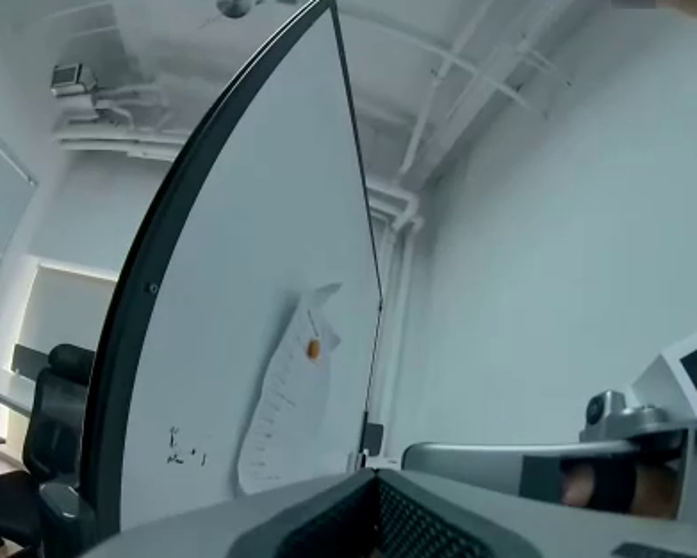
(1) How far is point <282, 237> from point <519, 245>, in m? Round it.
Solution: Straight line: 1.52 m.
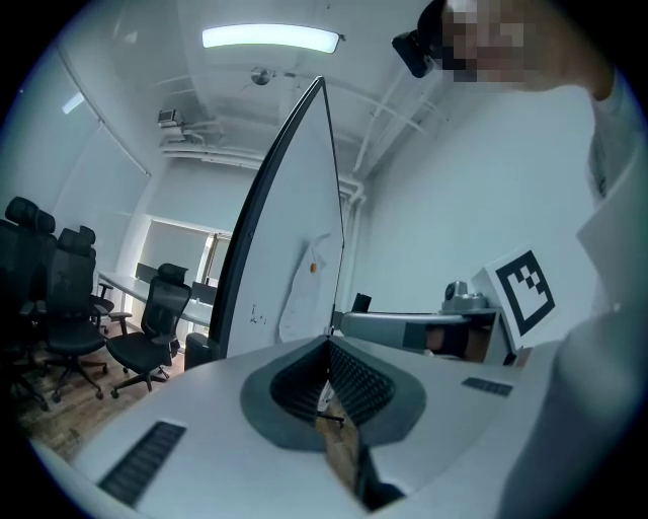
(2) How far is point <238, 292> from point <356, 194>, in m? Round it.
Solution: Straight line: 2.25 m.
